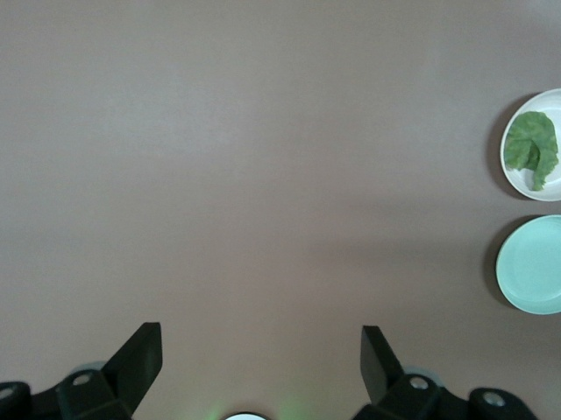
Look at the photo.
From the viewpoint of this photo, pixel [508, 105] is 61 centimeters away.
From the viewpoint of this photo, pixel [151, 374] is 14 centimeters away.
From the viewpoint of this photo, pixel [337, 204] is 65 centimeters away.
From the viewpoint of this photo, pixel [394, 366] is 12 centimeters away.
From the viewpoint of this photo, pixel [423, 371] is 70 centimeters away.
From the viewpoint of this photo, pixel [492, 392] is 10 centimeters away.
